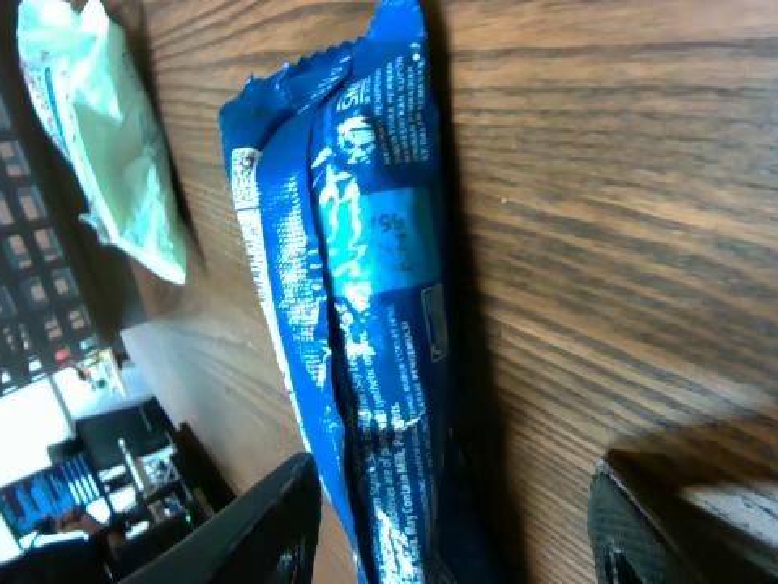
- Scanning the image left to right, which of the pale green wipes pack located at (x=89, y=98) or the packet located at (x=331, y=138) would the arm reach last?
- The packet.
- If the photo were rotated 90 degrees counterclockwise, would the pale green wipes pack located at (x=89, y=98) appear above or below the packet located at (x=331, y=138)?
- Below.
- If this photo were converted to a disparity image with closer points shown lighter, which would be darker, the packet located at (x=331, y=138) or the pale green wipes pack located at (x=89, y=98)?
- The pale green wipes pack.
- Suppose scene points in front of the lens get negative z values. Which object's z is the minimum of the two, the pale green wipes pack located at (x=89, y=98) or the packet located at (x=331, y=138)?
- The pale green wipes pack.
